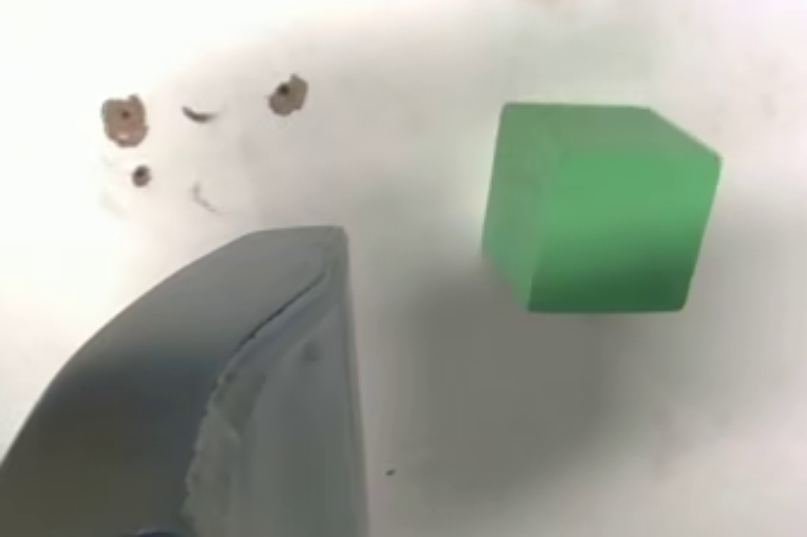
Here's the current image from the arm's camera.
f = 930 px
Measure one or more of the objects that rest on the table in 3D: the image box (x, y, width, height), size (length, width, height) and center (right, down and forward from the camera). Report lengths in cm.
1. green cube: [484, 102, 238, 212]; [4.1, 4.0, 4.2]; [4.4, -1.7, 23.2] cm

